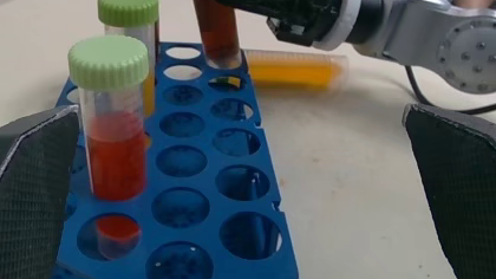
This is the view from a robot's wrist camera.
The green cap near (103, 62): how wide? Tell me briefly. Somewhere near 33 mm.
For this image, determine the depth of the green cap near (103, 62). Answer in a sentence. The camera is 191 mm from the green cap near (103, 62).
